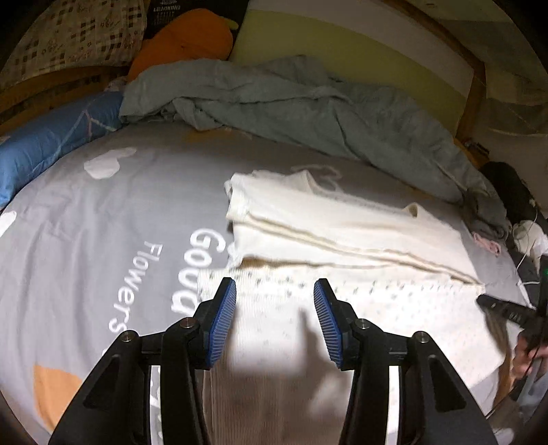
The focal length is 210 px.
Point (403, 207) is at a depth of 38.8 centimeters.
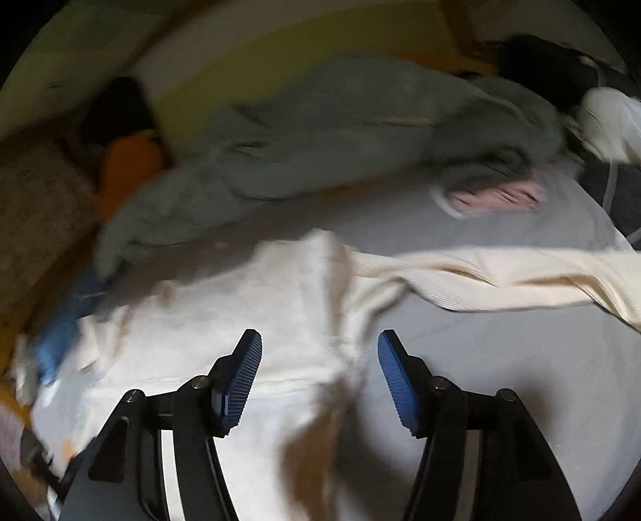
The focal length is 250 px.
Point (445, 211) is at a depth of 27.5 centimeters.
